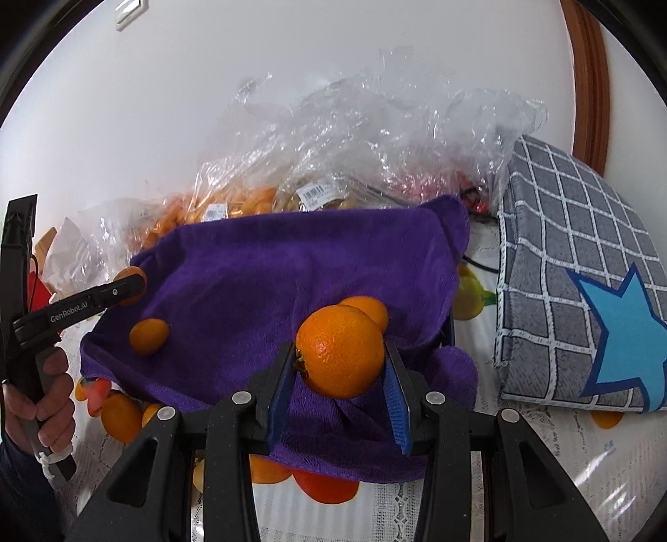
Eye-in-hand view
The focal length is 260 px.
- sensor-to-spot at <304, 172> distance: 11.9 inches
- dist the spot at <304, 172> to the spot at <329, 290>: 6.9 inches
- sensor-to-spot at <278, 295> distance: 8.6 inches
